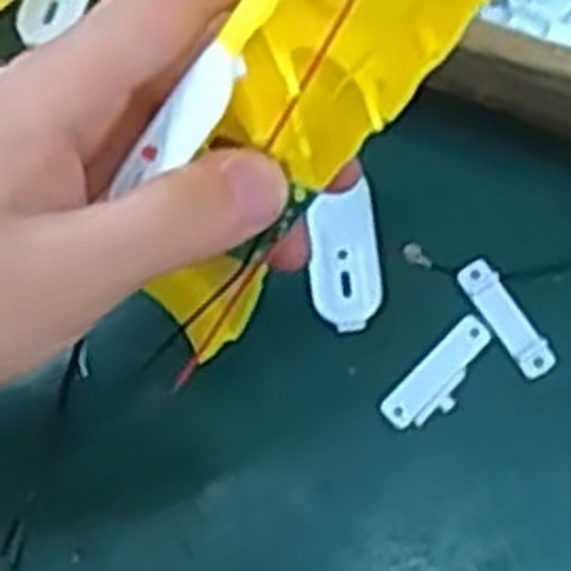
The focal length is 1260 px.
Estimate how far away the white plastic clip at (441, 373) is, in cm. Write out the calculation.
Edge pixels: (487, 330), (393, 428)
True size ~ 3.8 cm
Size in the image = sqrt((487 - 393)**2 + (428 - 330)**2) = 136 px
Distance = focal length * true size / size in the image = 1260 * 3.8 / 136 = 35.2 cm
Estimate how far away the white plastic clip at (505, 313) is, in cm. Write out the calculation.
Edge pixels: (467, 265), (546, 376)
True size ~ 3.9 cm
Size in the image = sqrt((546 - 467)**2 + (376 - 265)**2) = 136 px
Distance = focal length * true size / size in the image = 1260 * 3.9 / 136 = 36.1 cm
